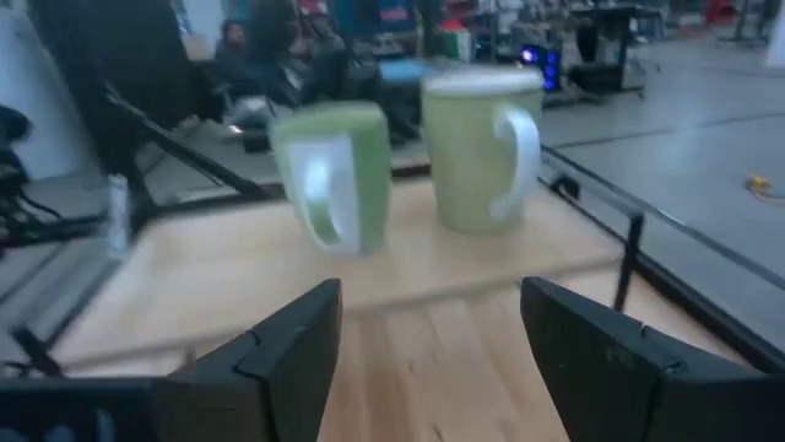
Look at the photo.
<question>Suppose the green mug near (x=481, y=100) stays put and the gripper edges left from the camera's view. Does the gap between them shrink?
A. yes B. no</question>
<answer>B. no</answer>
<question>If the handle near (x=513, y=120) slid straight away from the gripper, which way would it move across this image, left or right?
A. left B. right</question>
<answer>B. right</answer>
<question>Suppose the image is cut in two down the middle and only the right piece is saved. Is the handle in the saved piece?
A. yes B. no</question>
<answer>A. yes</answer>
